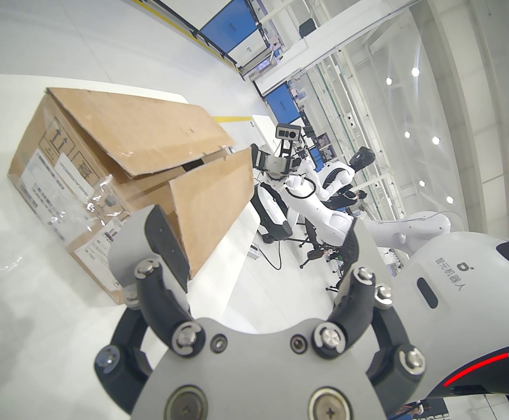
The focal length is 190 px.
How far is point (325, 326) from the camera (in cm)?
6.2
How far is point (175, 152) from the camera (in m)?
0.26
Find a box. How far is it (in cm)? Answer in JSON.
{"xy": [94, 158], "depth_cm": 17.8}
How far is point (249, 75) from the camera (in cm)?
576.8
